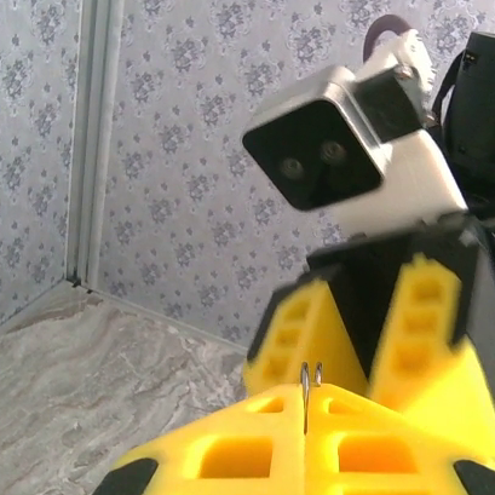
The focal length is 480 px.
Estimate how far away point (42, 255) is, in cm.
77.8
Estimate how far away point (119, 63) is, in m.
0.717
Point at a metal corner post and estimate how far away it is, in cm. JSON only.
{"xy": [98, 111], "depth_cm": 74.1}
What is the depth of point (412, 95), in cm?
15.0
